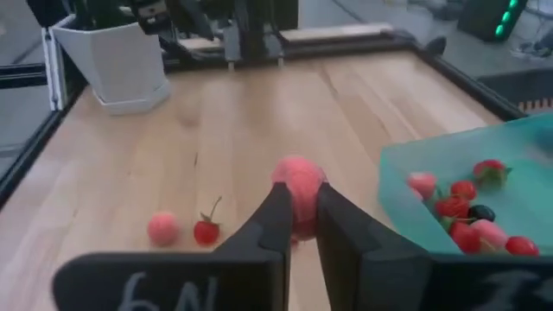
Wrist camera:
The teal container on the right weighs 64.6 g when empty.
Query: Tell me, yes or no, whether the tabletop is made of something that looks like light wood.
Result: Yes, the tabletop has the look of light-coloured wood.
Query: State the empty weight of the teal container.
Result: The teal container weighs 64.6 g when empty.
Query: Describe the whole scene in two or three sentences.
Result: A dark gripper reaches over a light wooden tabletop with a round pink fruit-like item between its fingers. A few small red and pink fruits lie on the table, and a teal container on the right holds more of them along with a dark one. A white pot-like container stands at the back left, near some dark equipment.
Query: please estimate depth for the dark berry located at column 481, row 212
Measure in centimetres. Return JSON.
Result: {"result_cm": 29.3}
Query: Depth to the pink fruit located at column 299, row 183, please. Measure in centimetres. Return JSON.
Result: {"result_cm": 11.0}
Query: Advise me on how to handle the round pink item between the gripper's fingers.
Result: Hold it with a light, even grip so that it isn't squashed or dropped.
